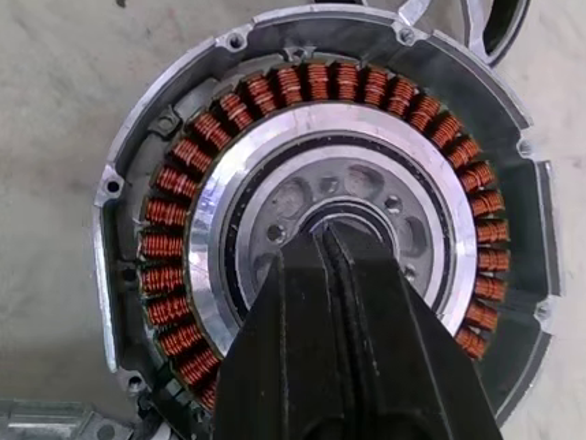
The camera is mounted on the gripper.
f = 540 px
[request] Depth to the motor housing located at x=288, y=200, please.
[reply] Approx. 10.8 cm.
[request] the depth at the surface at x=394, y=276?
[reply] Approx. 7.2 cm.
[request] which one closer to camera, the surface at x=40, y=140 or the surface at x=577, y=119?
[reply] The surface at x=40, y=140.
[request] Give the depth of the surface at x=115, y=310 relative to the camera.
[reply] Approx. 9.8 cm.
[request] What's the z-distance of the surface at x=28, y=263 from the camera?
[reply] Approx. 9.7 cm.
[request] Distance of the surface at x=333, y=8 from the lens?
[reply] Approx. 11.1 cm.
